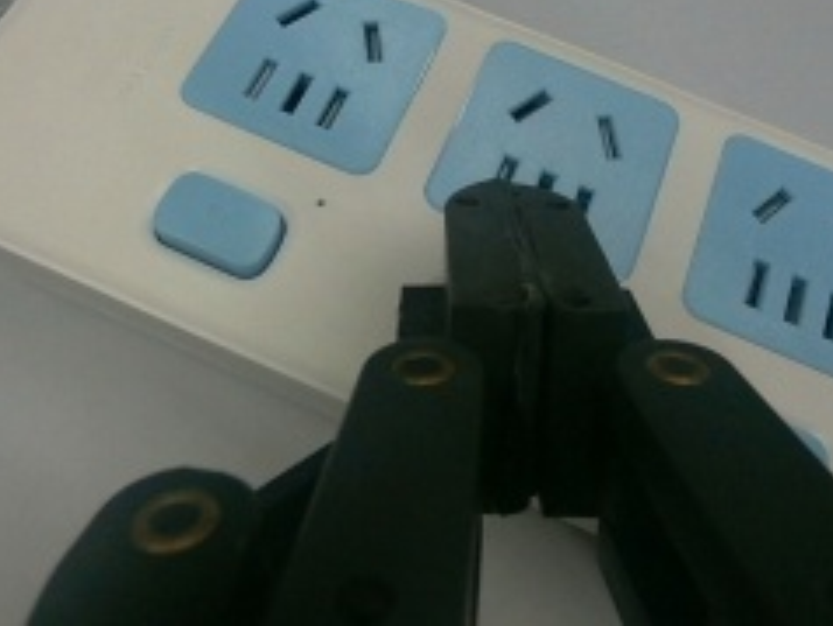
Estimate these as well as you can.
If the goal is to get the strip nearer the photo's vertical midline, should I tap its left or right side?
left

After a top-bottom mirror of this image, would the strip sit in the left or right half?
left

